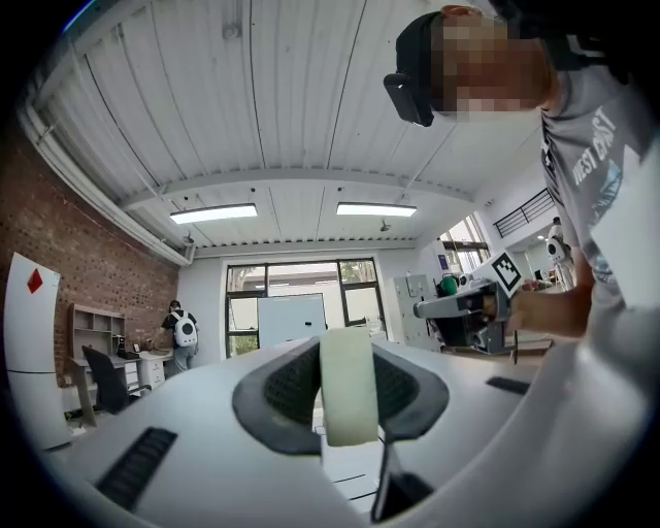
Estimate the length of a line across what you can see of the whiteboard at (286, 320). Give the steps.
Real size ≈ 117.2 cm
Endpoints: (258, 323), (324, 317)
Size in the image = √((324 - 258)² + (323 - 317)²) = 66 px
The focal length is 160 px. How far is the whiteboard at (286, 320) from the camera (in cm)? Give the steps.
Distance from the camera = focal length × real size / size in the image = 160 × 117.2 / 66 = 284.1 cm
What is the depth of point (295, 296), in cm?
276.2
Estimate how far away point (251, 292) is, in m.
3.245
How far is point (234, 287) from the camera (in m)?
3.223
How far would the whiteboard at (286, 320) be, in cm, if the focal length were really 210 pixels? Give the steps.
Distance from the camera = focal length × real size / size in the image = 210 × 117.2 / 66 = 372.9 cm
